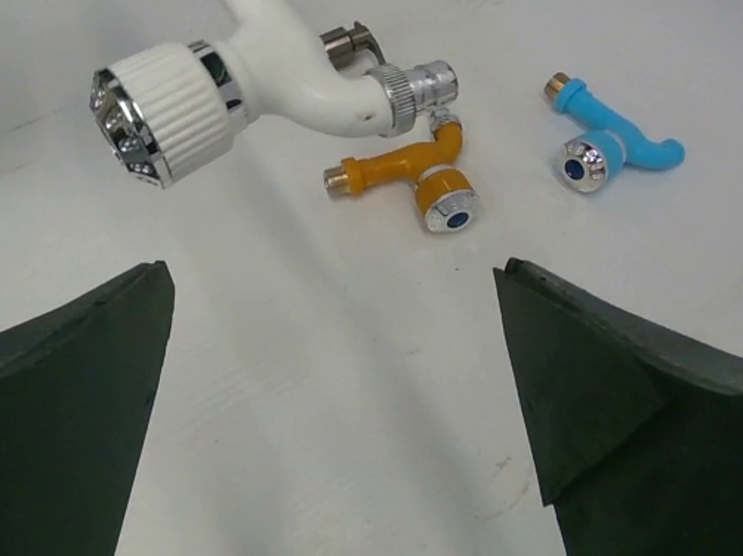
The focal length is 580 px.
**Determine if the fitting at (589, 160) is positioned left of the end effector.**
No

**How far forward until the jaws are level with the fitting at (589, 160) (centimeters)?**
18.9 centimeters

